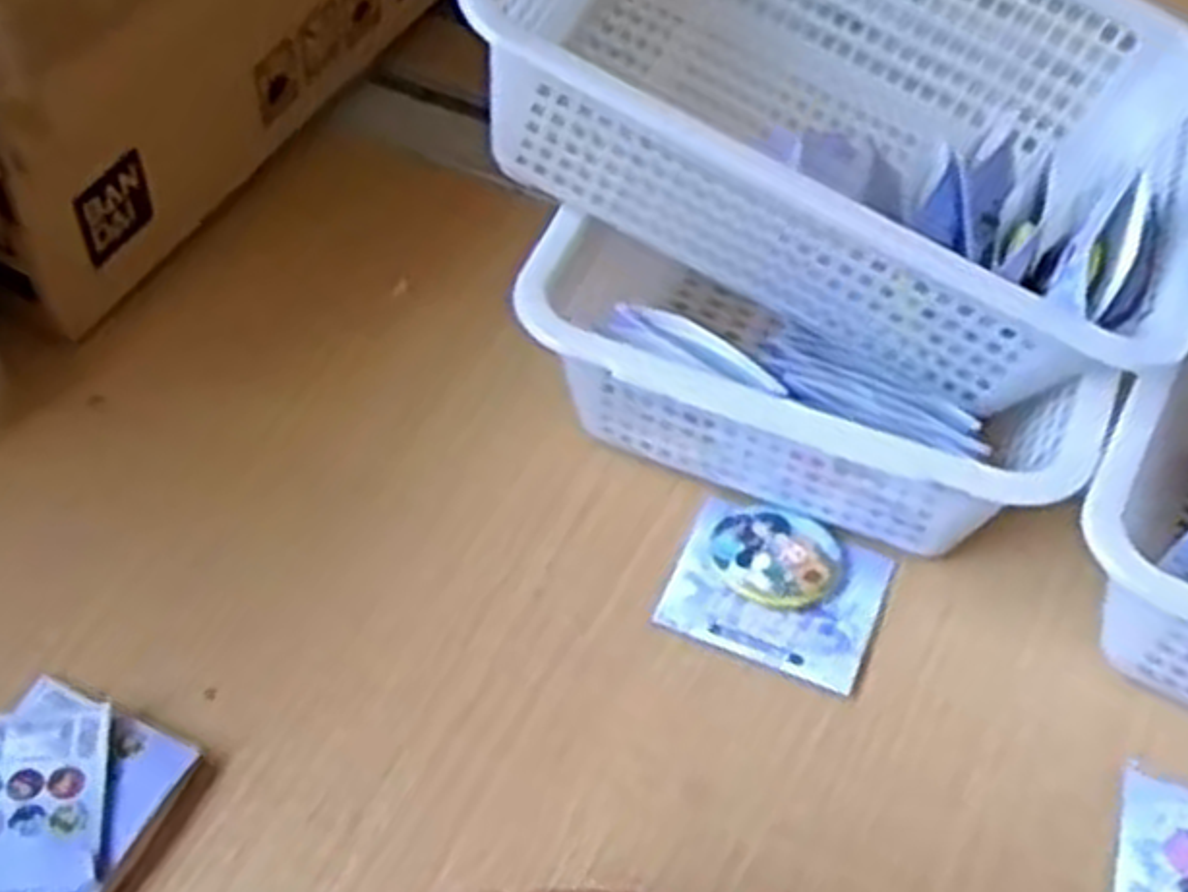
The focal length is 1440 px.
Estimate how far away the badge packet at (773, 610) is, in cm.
65.9
